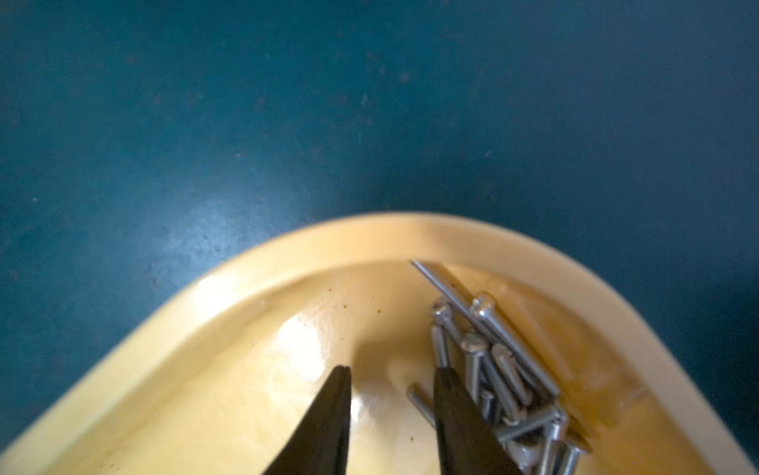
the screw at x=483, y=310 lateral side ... right
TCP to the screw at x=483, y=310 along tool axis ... 0.010 m
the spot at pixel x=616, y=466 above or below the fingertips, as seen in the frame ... below
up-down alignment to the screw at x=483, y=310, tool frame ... up 0.023 m
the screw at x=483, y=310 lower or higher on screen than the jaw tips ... higher
